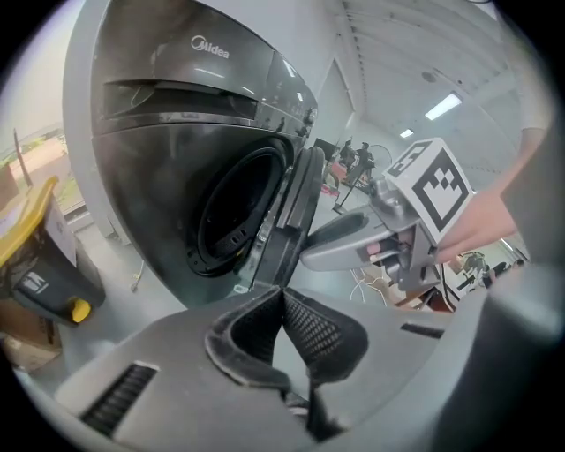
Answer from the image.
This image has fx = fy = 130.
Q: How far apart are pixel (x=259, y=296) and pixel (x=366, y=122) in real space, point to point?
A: distance from pixel (x=259, y=296) to pixel (x=366, y=122) is roughly 7.06 m
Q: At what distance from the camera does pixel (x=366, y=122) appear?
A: Pixel (x=366, y=122) lies at roughly 4.28 m from the camera.
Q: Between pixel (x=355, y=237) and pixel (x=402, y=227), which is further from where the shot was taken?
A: Seen from the camera, of pixel (x=402, y=227) and pixel (x=355, y=237) the further one is pixel (x=355, y=237).
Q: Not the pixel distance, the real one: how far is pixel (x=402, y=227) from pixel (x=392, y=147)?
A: Measured in 3D, the distance from pixel (x=402, y=227) to pixel (x=392, y=147) is 6.82 m.
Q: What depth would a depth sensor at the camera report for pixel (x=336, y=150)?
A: Pixel (x=336, y=150) appears at a camera distance of 2.28 m.
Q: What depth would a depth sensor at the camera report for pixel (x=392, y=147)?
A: The estimated depth of pixel (x=392, y=147) from the camera is 4.13 m.
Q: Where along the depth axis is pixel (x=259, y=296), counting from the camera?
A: The estimated depth of pixel (x=259, y=296) from the camera is 0.09 m.
